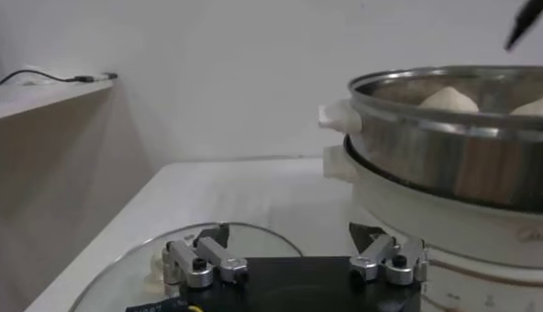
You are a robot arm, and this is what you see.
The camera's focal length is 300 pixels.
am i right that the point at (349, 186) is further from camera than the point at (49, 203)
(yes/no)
No
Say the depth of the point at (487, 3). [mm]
579
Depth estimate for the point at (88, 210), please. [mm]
815
